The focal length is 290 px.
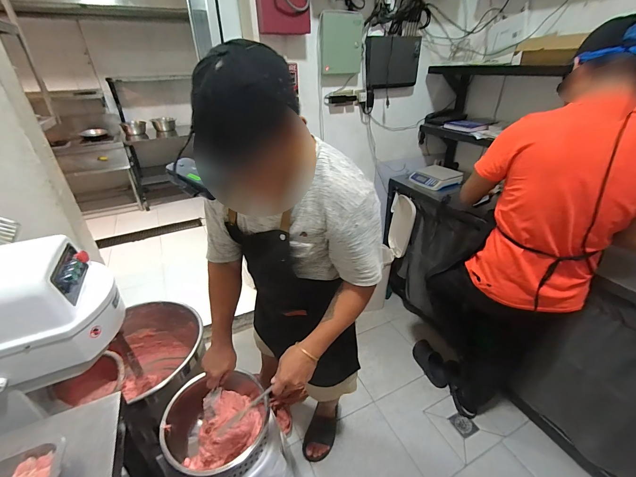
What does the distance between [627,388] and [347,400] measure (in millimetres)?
1097

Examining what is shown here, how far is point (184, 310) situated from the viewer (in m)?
1.271

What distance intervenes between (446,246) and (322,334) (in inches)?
44.70

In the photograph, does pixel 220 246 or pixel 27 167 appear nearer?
pixel 220 246

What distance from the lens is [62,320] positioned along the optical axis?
76.8 cm

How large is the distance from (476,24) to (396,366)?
1957mm

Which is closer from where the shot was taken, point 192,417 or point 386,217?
point 192,417

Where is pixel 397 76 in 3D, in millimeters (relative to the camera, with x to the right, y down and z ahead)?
(428, -870, 1574)

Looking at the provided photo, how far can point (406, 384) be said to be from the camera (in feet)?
5.208

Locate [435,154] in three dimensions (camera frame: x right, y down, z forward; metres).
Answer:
(0.803, -0.571, 2.006)

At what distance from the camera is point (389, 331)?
6.044ft

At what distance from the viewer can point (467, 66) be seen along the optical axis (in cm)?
169.6

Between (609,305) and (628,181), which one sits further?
(609,305)

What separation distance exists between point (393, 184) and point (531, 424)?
55.08 inches

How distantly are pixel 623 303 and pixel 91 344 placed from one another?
5.510 ft

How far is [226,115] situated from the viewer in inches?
18.22

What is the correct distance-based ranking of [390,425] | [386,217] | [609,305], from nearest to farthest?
[609,305], [390,425], [386,217]

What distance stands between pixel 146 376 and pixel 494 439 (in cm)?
150.8

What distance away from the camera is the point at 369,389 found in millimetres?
1563

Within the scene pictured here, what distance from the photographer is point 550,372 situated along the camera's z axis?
4.199ft

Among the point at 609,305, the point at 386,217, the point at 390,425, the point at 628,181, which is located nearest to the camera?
the point at 628,181

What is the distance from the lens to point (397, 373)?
1.650 metres

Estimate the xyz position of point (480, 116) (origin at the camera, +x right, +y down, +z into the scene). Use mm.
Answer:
(997, -750, 1809)
